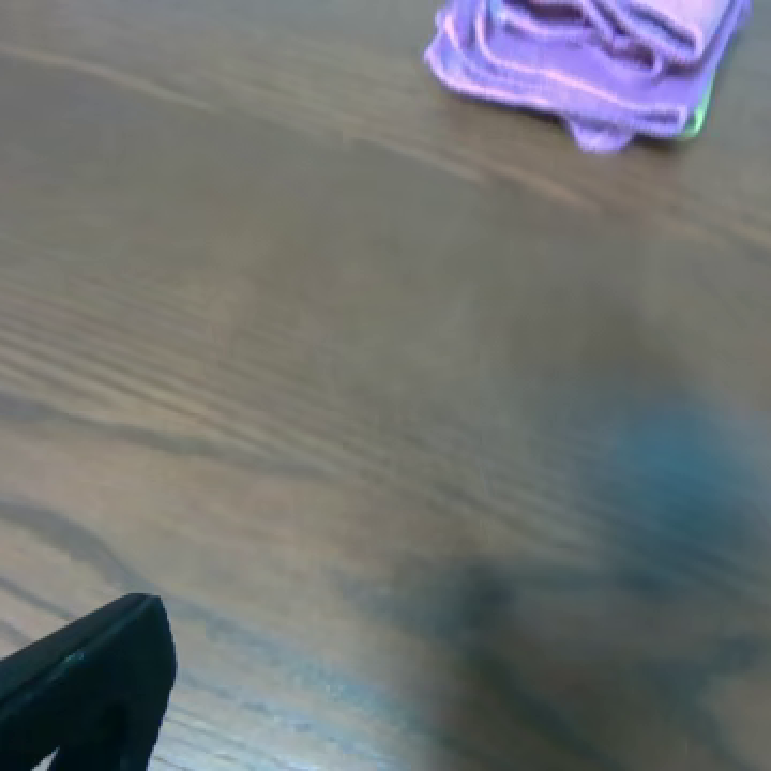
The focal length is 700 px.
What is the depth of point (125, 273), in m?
0.33
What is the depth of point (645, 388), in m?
0.31
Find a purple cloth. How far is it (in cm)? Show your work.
Position in the image: (605, 63)
Opposite edges: (437, 76), (712, 76)
Span in the image = 712 − 437 = 275 px
Physical span ≈ 14.6 cm
Distance = focal length × physical span / span in the image = 700 × 14.6 / 275 = 37.2 cm
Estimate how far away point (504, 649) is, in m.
0.25
